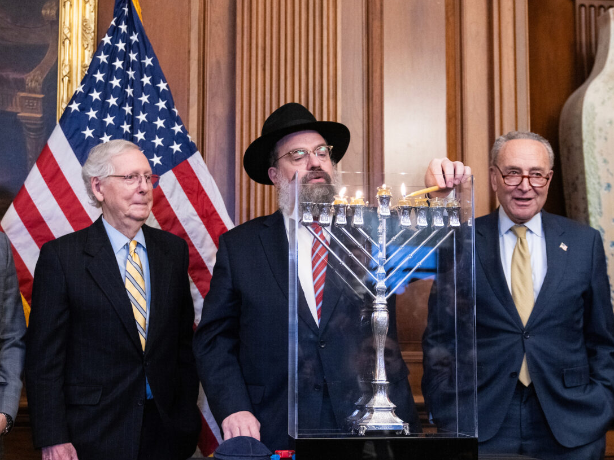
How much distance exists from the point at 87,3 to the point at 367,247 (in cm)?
257

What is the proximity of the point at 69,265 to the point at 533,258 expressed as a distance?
5.12ft

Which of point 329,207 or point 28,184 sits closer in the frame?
point 329,207

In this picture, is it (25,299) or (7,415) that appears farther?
(25,299)

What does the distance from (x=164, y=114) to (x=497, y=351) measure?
1872mm

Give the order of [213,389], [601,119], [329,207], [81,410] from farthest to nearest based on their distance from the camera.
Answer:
[601,119] → [81,410] → [213,389] → [329,207]

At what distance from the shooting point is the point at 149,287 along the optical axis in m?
2.92

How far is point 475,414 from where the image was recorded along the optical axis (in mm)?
1871

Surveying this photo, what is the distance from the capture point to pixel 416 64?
3989 mm

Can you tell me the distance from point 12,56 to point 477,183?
2.24 m

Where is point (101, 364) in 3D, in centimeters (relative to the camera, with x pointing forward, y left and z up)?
(277, 68, -44)

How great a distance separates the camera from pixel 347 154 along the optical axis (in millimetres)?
3886

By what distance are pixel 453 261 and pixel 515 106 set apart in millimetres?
2301

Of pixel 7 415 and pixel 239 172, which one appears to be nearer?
pixel 7 415

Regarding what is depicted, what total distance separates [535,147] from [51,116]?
7.25ft

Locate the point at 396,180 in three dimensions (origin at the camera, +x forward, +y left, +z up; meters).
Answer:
(1.91, -0.20, 0.11)

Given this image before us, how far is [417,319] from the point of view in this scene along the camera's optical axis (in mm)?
1937

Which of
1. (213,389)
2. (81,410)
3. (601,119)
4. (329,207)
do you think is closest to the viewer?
(329,207)

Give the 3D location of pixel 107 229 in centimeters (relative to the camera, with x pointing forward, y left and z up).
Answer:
(297, 71, 0)

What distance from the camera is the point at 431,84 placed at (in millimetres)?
3989

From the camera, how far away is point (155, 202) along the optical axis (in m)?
3.59

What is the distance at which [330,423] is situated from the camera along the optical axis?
1.81 meters

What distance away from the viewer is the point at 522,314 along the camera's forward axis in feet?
8.80
